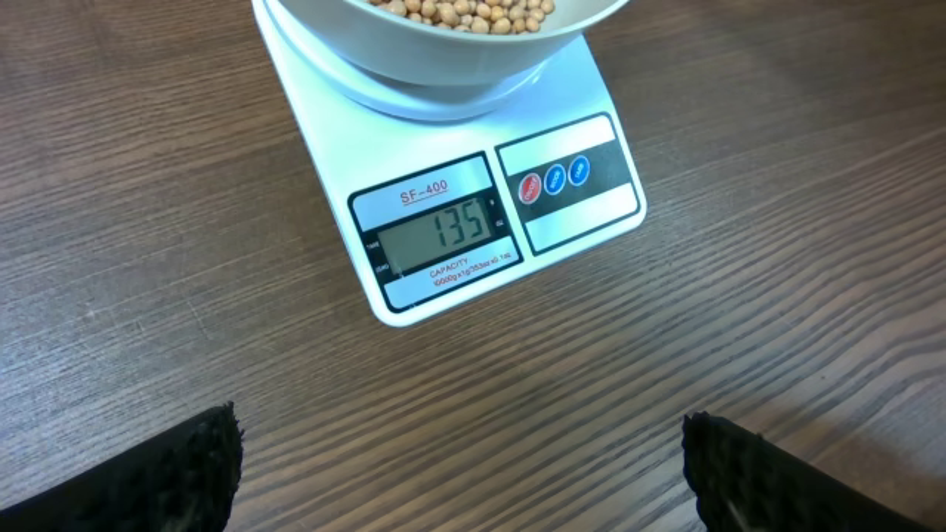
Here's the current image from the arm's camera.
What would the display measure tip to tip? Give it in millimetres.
Around 49 millimetres.
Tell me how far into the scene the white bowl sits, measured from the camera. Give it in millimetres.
Around 152 millimetres.
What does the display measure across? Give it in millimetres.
Around 19 millimetres.
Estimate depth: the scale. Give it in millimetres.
Around 224 millimetres.
